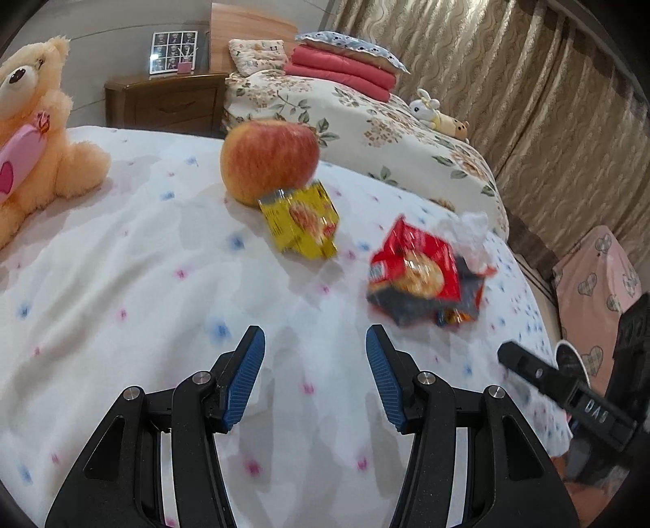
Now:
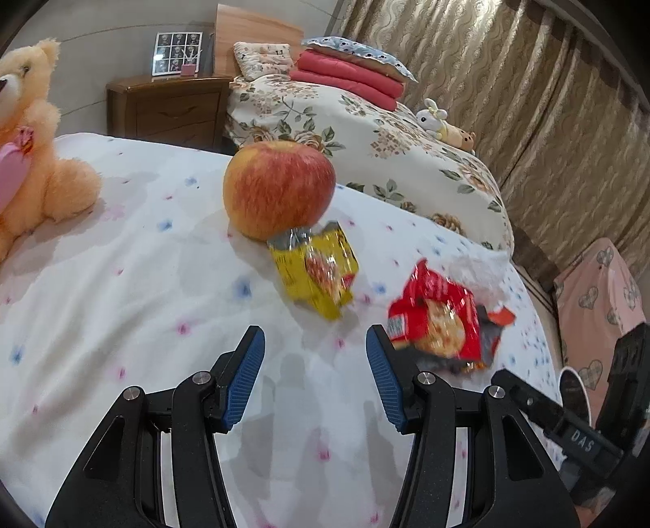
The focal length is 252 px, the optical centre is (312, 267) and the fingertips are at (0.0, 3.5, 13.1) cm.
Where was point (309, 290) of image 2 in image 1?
[293, 234]
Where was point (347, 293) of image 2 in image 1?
[330, 242]
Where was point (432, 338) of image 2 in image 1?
[411, 281]
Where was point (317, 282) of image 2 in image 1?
[301, 227]
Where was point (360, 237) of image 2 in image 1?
[346, 206]
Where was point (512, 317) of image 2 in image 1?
[495, 271]
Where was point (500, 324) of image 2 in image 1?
[481, 275]
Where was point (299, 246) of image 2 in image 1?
[285, 199]
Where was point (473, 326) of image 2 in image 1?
[452, 273]
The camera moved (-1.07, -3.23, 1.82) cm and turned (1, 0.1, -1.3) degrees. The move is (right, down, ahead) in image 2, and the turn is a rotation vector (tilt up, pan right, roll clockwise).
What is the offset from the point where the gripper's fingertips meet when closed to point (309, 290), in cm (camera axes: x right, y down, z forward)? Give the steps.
In image 1: (293, 234)
Lens distortion: small
With the camera's turn undone = (293, 234) rotated by (-1, -0.1, 1.3) degrees = (293, 238)
Shift in y = 238 - 290 = -52 px
Pixels from centre = 238 - 267 = -29 px
Depth = (focal length * move down - pixels from centre * move ahead) / shift = (252 * (-3.23) - (-29) * 1.82) / (-52) = (-813.96 - (-52.78)) / (-52) = -761.18 / (-52) = 14.6 cm
Right of the camera = (x - centre x) * depth / focal length = (309 - 312) * 14.6 / 252 = -0.2 cm
Down from the camera = (y - centre y) * depth / focal length = (290 - 267) * 14.6 / 252 = 1.3 cm
Offset = (right, down, depth) - fingertips = (-0.2, 1.3, 14.6) - (0.0, 3.5, 13.1) = (-0.2, -2.2, 1.5) cm
Would closing now pinch that exact spot? no
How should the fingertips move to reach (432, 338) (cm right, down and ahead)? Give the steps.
In image 1: (411, 281)
Lens distortion: too large to triangulate
Depth ≈ 14.4 cm
Right of the camera ≈ 7.7 cm
Down from the camera ≈ 4.6 cm
Offset = (right, down, depth) - fingertips = (7.7, 4.6, 14.4) - (0.0, 3.5, 13.1) = (7.7, 1.1, 1.3) cm
Would closing now pinch that exact spot? no
